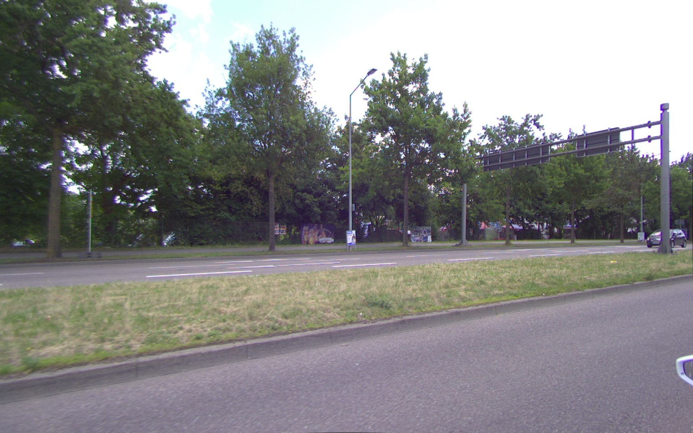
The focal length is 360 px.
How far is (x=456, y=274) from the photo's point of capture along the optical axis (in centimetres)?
794

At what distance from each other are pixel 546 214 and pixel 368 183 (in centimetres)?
3084

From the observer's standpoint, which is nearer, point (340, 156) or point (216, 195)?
point (216, 195)

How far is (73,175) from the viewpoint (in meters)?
23.6

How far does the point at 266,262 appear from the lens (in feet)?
45.2

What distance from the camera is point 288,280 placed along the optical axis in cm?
703

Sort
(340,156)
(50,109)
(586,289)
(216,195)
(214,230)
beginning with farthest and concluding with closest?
(340,156)
(216,195)
(214,230)
(50,109)
(586,289)

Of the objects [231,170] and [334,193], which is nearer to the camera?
[231,170]

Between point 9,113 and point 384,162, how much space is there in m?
22.3

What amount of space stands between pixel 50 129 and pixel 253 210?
12533 mm

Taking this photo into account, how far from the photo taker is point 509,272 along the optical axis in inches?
337

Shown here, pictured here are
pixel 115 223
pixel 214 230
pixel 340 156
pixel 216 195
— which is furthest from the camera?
pixel 340 156

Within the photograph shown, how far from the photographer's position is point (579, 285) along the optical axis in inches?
286

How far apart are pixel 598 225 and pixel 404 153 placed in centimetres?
4854

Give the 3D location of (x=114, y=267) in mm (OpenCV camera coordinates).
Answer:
(-7829, 1550, 11837)

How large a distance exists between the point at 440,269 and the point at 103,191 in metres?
20.7

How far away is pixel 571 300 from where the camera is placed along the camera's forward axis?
6583mm

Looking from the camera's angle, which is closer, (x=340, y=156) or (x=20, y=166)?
(x=20, y=166)

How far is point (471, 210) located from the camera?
135 feet

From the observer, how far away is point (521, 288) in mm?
6658

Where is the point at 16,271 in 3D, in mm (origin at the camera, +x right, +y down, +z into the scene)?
(-9981, 1519, 10672)

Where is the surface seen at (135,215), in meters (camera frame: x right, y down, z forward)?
(-13.41, -0.20, 22.27)

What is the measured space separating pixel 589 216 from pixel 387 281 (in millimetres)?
57570
